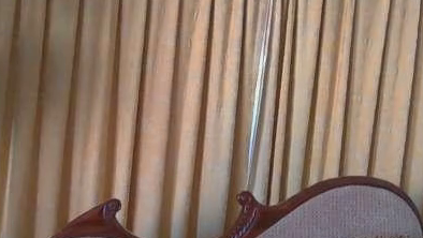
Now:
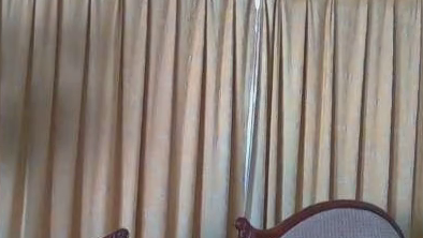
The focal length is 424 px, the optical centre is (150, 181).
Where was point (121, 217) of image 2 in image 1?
[114, 186]
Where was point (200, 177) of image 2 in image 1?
[201, 146]
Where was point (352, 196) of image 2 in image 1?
[363, 173]
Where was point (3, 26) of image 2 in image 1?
out of view
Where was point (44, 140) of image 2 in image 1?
[32, 100]
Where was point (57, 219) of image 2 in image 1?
[44, 186]
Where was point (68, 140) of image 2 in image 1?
[58, 101]
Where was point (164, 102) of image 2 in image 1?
[165, 62]
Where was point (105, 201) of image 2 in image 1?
[97, 168]
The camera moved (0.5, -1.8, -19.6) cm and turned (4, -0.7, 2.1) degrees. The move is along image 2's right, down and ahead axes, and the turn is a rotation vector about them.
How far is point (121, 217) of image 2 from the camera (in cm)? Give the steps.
Same point in image 1: (114, 186)
Lens distortion: small
Corrected for the turn = (114, 186) rotated by (-4, 0.7, -2.1) degrees = (120, 217)
Parallax in x = 120 − 121 = -1 px, too small to triangulate
Depth ≈ 248.7 cm
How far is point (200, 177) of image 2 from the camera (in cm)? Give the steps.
Same point in image 1: (201, 146)
Lens distortion: small
Corrected for the turn = (201, 146) rotated by (-4, 0.7, -2.1) degrees = (205, 174)
Parallax in x = 205 − 200 = 5 px, too small to triangulate
Depth ≈ 250.7 cm
